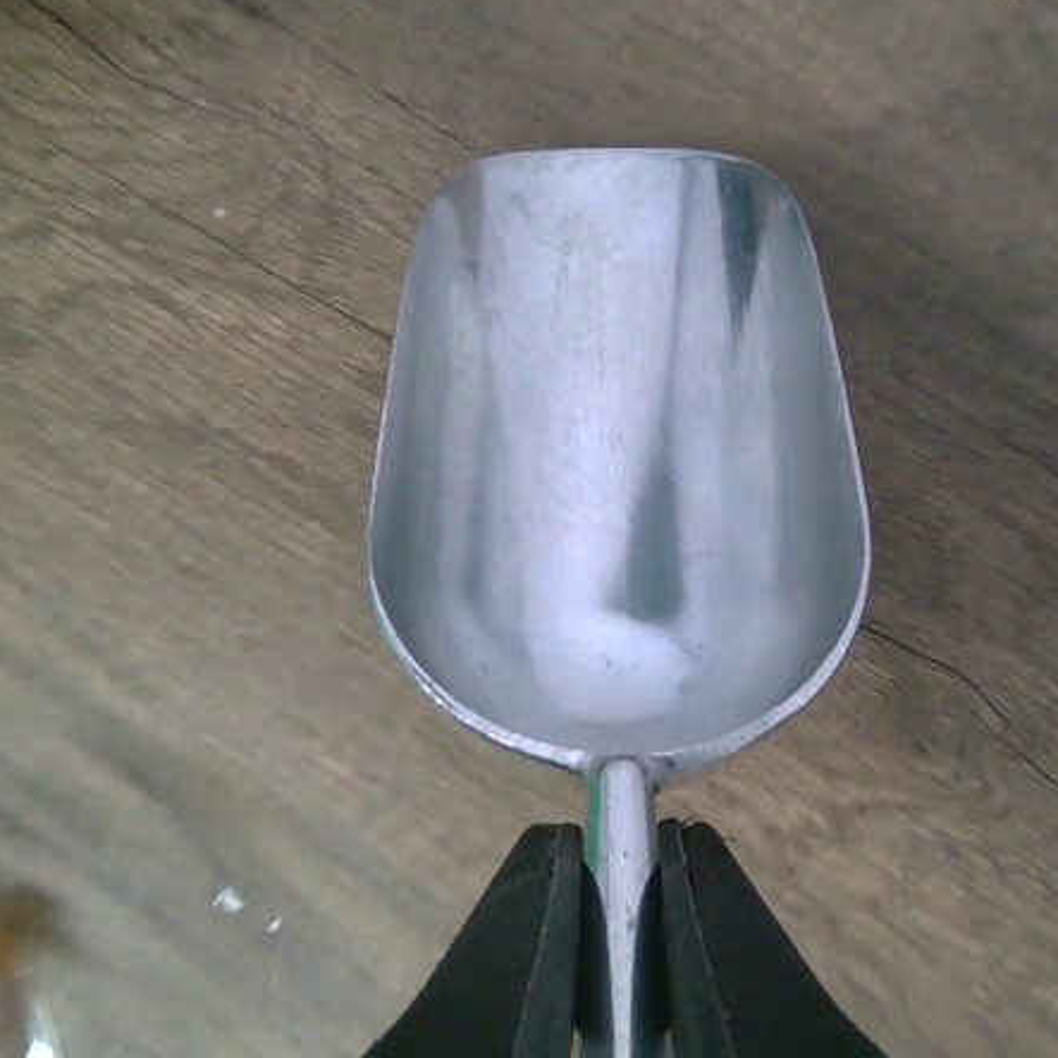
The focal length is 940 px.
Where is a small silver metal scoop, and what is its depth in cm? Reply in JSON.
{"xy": [619, 548], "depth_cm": 11.5}
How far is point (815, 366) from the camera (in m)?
0.123
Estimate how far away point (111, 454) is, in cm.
17.5
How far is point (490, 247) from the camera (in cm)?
13.7
